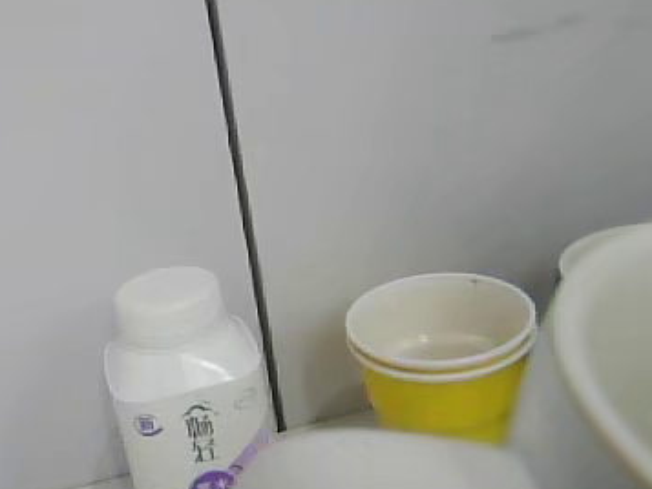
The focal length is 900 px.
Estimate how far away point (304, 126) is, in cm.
38.6
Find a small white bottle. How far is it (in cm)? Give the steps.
Location: (185, 365)
Edges: (119, 427), (267, 390)
Span in pixels = sqrt((267 - 119)**2 + (427 - 390)**2) = 153 px
Physical span ~ 5.6 cm
Depth = focal length * physical span / span in pixels = 900 * 5.6 / 153 = 32.9 cm
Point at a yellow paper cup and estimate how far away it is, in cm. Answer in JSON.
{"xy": [441, 342], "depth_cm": 37.4}
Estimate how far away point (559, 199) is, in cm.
43.5
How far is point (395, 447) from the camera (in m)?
0.10
